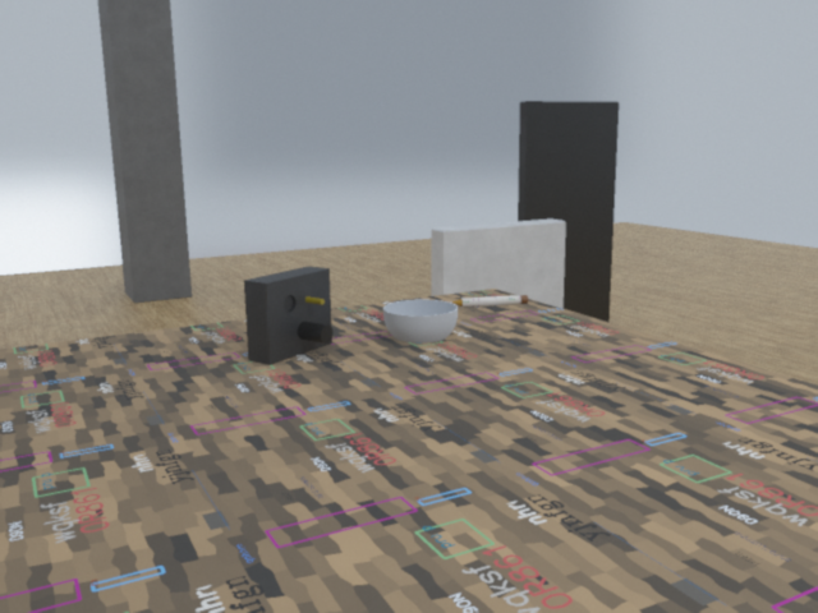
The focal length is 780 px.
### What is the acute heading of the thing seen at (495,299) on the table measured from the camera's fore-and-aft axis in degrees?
Approx. 80°

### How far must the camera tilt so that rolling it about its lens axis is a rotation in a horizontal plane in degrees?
Approx. 77°

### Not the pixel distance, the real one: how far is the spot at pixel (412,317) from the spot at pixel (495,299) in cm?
Approx. 18.7cm

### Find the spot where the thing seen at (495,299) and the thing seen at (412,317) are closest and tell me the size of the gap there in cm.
Approx. 9.0cm

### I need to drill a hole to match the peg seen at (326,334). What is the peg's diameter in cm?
Approx. 1.7cm

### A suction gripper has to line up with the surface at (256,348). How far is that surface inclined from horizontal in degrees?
Approx. 90°

